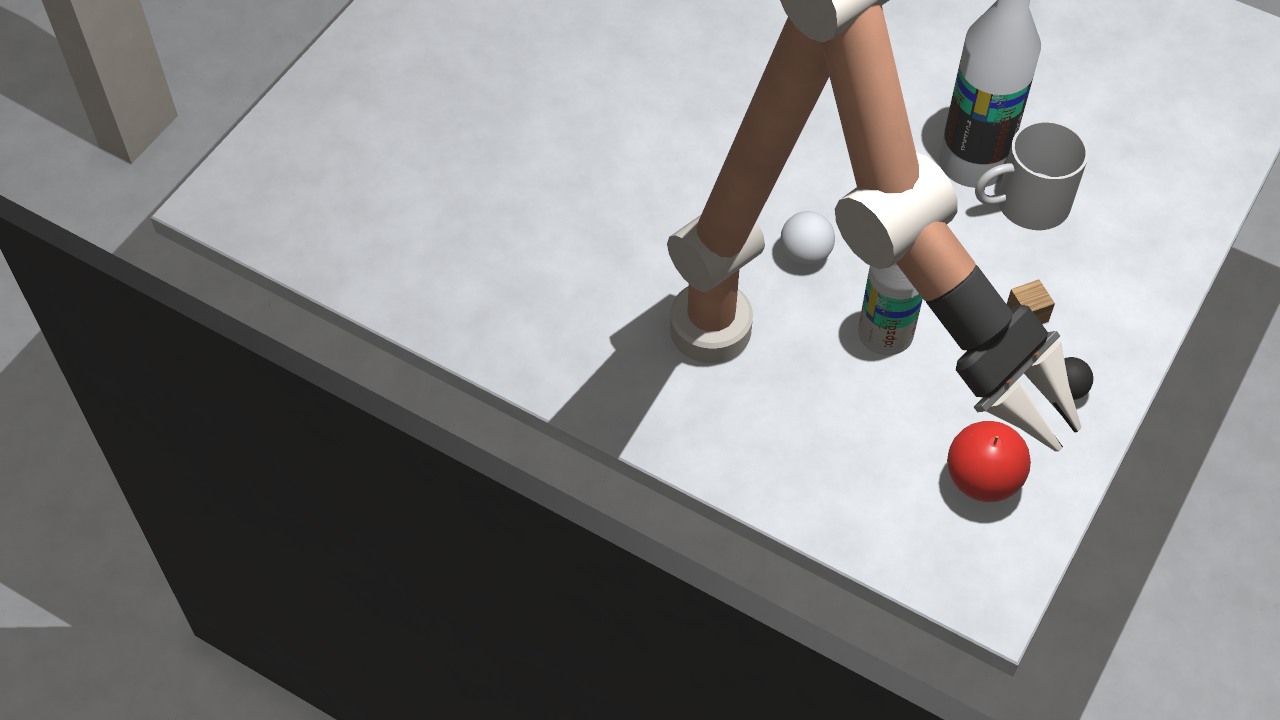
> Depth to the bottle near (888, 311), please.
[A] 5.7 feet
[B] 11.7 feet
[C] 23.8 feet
A
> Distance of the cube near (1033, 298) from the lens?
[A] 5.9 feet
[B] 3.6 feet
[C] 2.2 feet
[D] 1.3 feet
A
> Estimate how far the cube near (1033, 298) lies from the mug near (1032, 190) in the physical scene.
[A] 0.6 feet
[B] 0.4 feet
B
